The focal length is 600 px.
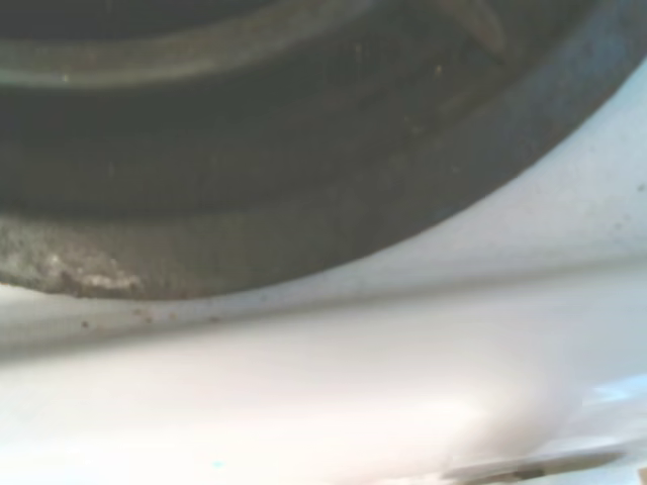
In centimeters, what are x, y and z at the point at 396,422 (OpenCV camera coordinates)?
(1.1, 3.1, 10.6)

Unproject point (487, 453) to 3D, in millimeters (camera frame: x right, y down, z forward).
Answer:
(30, 40, 117)

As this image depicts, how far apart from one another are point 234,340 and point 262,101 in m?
0.042

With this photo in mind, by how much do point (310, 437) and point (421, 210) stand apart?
44 mm

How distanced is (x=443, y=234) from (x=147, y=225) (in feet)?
0.171

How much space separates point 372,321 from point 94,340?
1.88 inches

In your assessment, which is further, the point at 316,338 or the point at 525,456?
the point at 525,456

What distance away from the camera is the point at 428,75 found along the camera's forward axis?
0.358 feet

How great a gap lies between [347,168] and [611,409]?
0.213 feet

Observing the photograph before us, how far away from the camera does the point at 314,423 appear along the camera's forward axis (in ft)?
0.343

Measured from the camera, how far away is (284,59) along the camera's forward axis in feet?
0.355

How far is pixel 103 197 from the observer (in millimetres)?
105

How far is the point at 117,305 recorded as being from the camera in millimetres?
106

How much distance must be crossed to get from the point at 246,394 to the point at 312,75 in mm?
57

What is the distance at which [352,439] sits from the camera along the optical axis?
0.107 metres

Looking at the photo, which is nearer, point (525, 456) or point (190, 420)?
point (190, 420)

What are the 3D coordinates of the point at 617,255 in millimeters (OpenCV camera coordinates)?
(51, 2, 110)

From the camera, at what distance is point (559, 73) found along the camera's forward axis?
4.24 inches

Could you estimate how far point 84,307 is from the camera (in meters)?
0.106

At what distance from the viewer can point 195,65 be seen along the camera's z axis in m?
0.107
